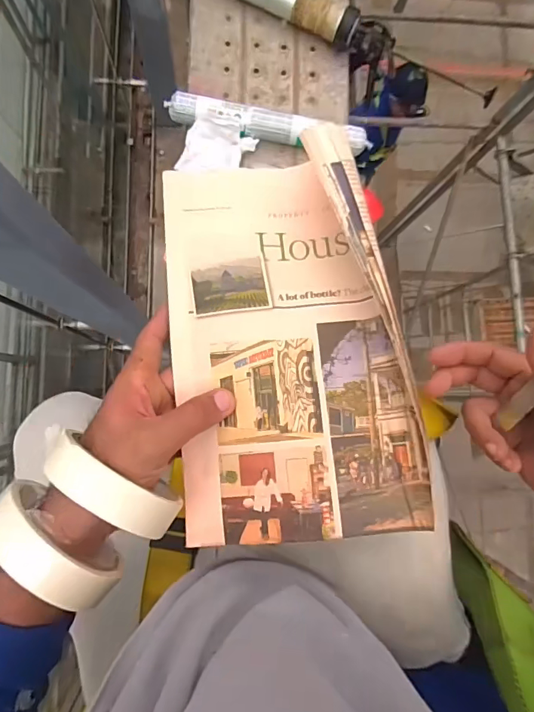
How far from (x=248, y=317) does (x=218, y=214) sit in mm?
89

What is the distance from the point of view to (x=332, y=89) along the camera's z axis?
2.744ft

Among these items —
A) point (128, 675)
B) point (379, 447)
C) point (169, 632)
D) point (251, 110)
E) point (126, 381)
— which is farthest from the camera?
point (251, 110)

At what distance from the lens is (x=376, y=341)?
33.2cm

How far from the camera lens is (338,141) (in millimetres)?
315

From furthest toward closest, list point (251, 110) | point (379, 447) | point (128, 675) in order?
point (251, 110) > point (379, 447) > point (128, 675)

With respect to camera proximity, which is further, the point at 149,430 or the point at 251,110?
the point at 251,110

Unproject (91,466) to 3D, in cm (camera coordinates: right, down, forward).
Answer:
(-10.1, 6.4, 26.1)

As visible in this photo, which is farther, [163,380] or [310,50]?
[310,50]

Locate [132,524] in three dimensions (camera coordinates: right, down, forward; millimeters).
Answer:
(-78, 98, 263)

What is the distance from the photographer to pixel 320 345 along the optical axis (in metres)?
0.33

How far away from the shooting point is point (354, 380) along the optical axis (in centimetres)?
32.7

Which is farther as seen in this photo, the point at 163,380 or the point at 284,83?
the point at 284,83

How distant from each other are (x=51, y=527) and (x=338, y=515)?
0.18 meters

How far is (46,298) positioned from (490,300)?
86.10 inches

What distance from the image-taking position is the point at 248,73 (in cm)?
83.2

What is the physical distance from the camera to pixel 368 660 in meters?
0.23

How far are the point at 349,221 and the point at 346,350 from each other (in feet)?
0.30

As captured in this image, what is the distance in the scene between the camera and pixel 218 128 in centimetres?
78.3

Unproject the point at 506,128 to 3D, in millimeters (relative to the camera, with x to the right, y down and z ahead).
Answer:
(1020, -967, 1925)

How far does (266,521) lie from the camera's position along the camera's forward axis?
0.31 meters

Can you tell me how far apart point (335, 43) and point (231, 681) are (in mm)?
985

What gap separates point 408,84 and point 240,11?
182.5cm
